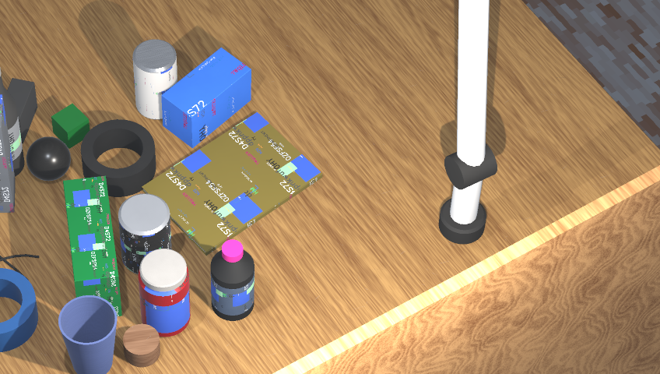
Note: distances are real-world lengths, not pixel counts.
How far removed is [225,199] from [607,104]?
631 millimetres

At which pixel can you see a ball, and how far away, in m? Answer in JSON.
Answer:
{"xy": [48, 158], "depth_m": 2.989}

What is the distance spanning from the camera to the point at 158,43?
3.05m

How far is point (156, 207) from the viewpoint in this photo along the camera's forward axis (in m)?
2.88

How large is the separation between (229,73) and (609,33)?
1.31 m

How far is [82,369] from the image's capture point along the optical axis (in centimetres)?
281.3

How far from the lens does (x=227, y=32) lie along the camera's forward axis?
3.23 m

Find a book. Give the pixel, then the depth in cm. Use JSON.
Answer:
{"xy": [233, 182], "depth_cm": 303.8}

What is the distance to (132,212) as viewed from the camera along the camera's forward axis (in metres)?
2.88

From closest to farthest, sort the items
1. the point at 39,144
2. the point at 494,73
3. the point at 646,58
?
1. the point at 39,144
2. the point at 494,73
3. the point at 646,58

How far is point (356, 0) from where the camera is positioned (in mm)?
3277

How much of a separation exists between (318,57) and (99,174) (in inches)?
17.03

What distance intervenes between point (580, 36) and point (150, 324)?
158.2 centimetres

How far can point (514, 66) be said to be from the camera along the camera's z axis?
3205 millimetres

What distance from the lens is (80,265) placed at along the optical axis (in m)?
2.83

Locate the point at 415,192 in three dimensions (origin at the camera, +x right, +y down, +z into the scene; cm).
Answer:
(13.0, 0.8, 305.1)

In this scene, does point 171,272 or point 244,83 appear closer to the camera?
point 171,272

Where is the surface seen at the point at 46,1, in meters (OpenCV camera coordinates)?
(-0.460, -0.301, 3.253)

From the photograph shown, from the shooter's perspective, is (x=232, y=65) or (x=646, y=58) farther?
(x=646, y=58)
